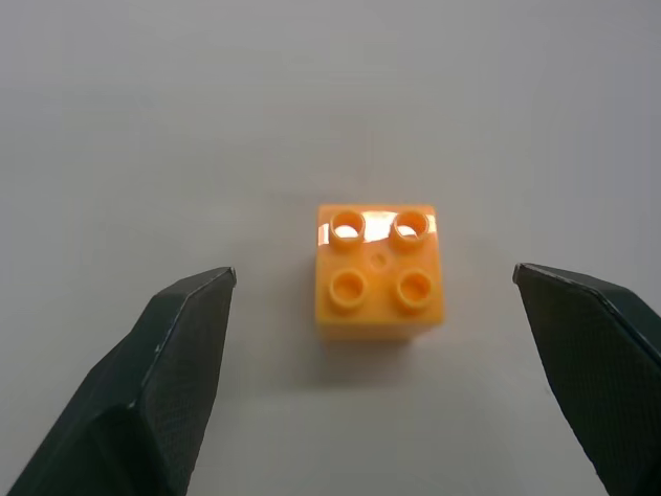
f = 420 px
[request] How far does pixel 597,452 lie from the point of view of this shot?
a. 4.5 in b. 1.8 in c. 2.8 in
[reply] c
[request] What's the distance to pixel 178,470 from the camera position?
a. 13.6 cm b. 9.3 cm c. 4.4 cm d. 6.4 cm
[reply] d
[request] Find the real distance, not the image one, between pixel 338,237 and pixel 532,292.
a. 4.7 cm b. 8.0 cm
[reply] a
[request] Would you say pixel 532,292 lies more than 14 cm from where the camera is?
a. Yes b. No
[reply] b
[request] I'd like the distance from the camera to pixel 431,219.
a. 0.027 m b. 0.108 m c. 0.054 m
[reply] b
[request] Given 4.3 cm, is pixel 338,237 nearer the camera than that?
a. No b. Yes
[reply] a
